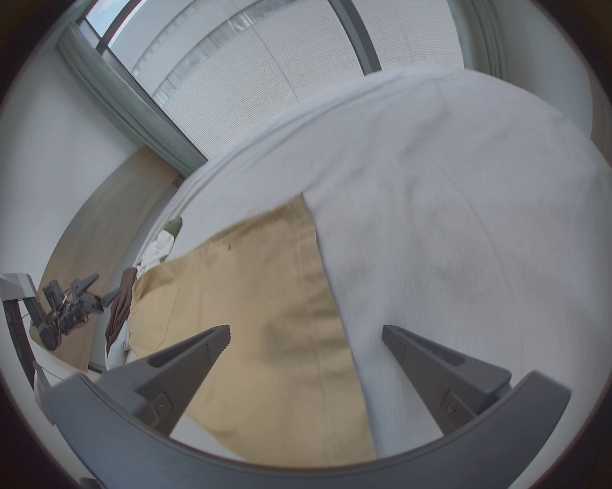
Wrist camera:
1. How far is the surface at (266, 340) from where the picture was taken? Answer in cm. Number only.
13.2
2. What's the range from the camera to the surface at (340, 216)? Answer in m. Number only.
0.162
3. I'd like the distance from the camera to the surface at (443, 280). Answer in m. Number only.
0.089
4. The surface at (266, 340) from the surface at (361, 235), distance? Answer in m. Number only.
0.125
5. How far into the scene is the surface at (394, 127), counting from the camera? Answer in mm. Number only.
206
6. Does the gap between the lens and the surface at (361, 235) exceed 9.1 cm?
yes
